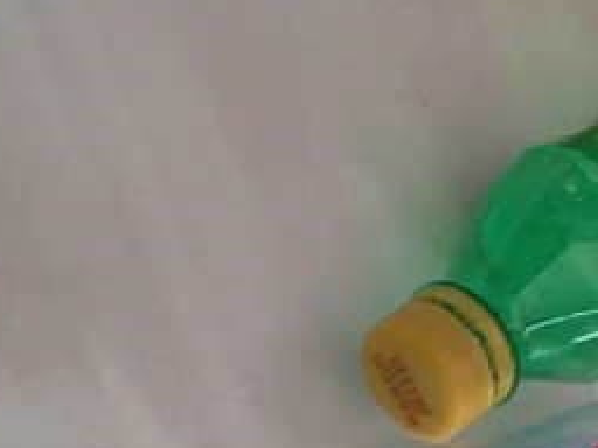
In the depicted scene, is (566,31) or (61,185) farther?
(566,31)

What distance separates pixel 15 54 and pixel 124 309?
6.0 cm

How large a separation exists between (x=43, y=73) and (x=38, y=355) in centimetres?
6.2

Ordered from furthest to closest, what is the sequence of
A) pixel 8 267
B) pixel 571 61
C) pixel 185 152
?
pixel 571 61
pixel 185 152
pixel 8 267

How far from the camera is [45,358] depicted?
18.8 centimetres

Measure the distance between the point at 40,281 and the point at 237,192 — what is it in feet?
0.172

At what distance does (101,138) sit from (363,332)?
0.258 ft

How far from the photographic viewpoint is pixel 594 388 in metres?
0.264

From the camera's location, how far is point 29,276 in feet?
0.627

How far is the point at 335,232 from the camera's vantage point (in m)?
0.234

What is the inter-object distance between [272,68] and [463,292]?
0.258ft

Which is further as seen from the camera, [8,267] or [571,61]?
[571,61]

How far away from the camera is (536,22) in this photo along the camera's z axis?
29.6 centimetres

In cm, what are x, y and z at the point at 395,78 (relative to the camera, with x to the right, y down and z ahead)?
(2.7, -4.0, 25.8)

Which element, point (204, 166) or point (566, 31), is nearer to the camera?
point (204, 166)

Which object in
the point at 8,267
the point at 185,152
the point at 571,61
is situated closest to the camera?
the point at 8,267

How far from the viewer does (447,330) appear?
19.3 cm

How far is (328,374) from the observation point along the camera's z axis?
0.221 metres

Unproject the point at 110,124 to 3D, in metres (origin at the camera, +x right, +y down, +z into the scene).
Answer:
(-0.042, -0.022, 0.210)

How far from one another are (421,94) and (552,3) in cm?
7.3

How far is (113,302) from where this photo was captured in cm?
19.9

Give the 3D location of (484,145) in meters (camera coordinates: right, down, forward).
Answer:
(0.055, -0.023, 0.269)

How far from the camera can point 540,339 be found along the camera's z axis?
20.4 cm
